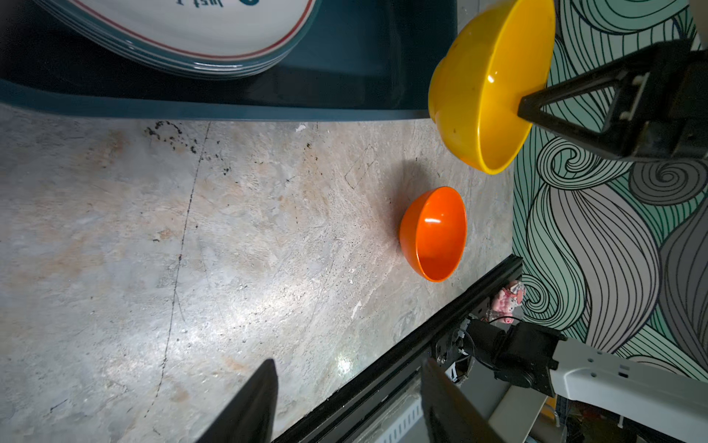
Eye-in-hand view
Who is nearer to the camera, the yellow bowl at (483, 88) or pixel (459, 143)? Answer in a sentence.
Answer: Looking at the yellow bowl at (483, 88) and pixel (459, 143), what sits nearer the lens is the yellow bowl at (483, 88).
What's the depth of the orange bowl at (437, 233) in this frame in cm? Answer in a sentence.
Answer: In this image, the depth of the orange bowl at (437, 233) is roughly 35.5 cm.
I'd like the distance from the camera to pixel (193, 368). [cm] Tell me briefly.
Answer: The camera sees pixel (193, 368) at a depth of 20.4 cm.
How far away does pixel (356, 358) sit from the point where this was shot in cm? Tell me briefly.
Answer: Measured from the camera, pixel (356, 358) is 31.7 cm away.
